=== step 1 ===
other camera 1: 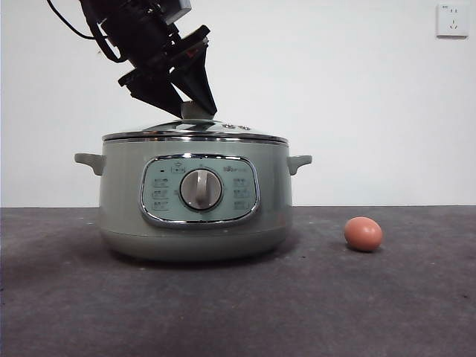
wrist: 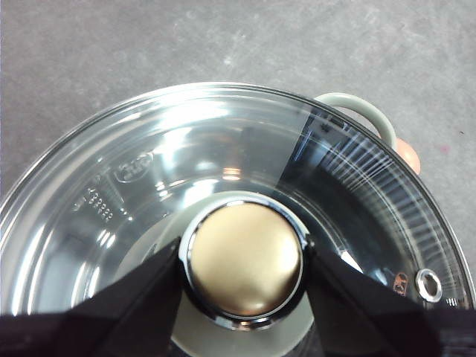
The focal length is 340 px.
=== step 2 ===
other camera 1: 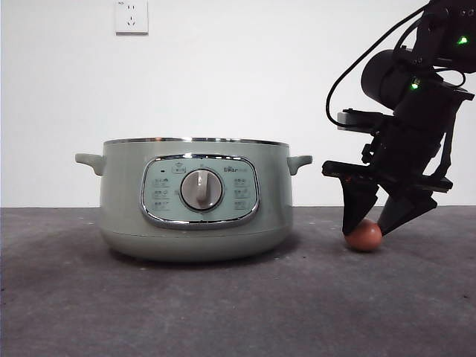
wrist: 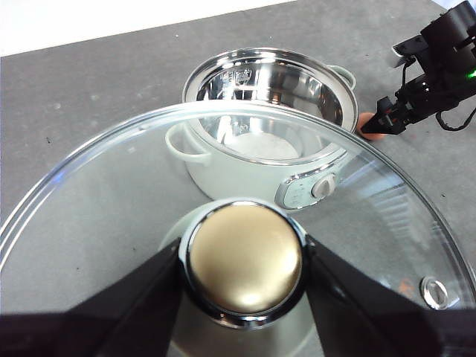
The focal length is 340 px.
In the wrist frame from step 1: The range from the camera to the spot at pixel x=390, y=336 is sixty-six millimetres.
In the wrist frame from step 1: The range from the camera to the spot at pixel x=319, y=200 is two hundred thirty-seven millimetres.
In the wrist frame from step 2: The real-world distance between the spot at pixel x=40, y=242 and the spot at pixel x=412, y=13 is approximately one thousand twenty-three millimetres.
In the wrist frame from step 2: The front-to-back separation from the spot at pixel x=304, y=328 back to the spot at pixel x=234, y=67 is three hundred ninety-five millimetres.
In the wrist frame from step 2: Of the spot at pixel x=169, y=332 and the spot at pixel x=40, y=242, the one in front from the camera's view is the spot at pixel x=169, y=332.
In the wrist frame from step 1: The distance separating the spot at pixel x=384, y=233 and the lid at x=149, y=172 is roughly one hundred fifty-five millimetres.
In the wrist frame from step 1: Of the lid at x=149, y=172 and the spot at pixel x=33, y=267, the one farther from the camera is the lid at x=149, y=172.
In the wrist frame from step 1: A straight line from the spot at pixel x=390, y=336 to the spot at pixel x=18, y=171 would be three hundred fifty-eight millimetres long.
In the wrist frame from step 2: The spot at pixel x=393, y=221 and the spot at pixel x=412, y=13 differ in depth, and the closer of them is the spot at pixel x=393, y=221.
